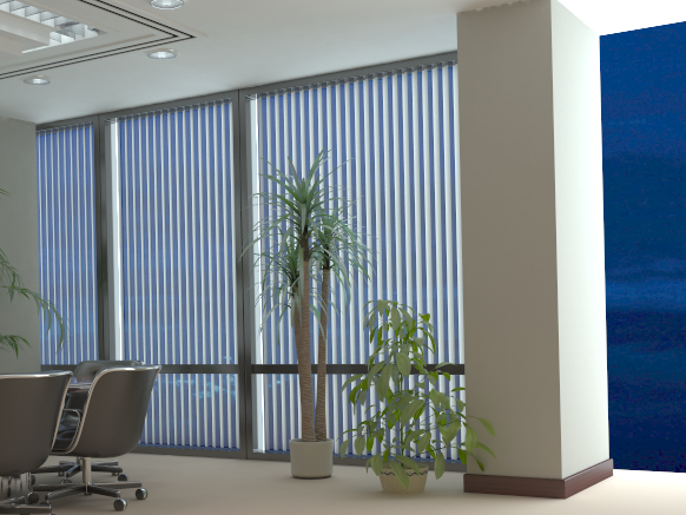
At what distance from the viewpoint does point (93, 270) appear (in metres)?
9.40

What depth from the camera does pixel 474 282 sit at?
6646mm

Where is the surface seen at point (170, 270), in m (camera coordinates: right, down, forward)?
(-1.51, 0.11, 9.04)

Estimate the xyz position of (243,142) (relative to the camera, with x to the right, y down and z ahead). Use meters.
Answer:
(-0.82, -0.94, 8.55)

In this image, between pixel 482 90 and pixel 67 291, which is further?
pixel 67 291

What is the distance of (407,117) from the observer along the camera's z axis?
26.1 feet

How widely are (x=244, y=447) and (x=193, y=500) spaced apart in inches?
80.6

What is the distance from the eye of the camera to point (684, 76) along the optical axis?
32268 mm

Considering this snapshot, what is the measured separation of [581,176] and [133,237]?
4.13 metres

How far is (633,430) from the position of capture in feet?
104

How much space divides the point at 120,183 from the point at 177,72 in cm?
165

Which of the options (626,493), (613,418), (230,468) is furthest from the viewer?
(613,418)

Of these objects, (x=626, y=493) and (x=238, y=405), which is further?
(x=238, y=405)

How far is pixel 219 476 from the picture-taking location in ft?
24.3

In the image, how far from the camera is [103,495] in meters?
6.57

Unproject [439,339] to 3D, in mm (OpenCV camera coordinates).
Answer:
(709, 617, 7787)

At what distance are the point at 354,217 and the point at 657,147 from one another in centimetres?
2637

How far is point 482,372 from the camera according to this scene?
659cm

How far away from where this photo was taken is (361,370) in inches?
313

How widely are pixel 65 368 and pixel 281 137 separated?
9.80 feet

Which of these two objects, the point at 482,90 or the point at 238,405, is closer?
the point at 482,90

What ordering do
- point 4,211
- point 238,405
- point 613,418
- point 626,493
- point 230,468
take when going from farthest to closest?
point 613,418
point 4,211
point 238,405
point 230,468
point 626,493

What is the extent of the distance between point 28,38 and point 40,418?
2.57 meters
